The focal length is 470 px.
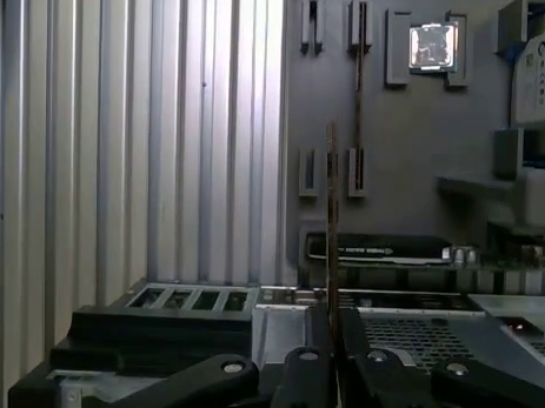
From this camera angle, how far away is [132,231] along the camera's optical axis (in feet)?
1.212

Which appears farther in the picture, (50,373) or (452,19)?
(452,19)

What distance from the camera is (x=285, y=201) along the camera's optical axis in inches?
14.13

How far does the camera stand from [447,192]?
1.153 ft

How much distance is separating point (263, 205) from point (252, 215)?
0.038ft

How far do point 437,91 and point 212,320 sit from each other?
0.238 m

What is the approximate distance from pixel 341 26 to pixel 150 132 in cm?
16.7

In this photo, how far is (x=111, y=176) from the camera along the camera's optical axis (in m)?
0.366

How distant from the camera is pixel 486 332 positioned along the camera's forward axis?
0.925 ft

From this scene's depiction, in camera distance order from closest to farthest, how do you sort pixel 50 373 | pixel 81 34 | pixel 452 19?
pixel 50 373 < pixel 452 19 < pixel 81 34

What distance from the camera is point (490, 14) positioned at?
33.7 cm

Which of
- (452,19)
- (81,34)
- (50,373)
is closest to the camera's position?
(50,373)

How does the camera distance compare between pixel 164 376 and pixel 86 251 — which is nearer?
pixel 164 376

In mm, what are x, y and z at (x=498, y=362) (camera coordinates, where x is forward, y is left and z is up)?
(240, -119, -83)

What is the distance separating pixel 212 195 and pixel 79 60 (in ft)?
0.478

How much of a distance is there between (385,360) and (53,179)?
1.070ft

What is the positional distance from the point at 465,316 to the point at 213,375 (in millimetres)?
248

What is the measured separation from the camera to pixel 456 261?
290mm

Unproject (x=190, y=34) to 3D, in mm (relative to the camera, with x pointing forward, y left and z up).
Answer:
(354, 63, 130)

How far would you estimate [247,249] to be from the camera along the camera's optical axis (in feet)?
1.208

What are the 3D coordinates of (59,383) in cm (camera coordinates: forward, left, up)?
(20.8, 9.1, -7.7)

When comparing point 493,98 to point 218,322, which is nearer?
point 218,322

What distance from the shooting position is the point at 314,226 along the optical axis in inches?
14.00
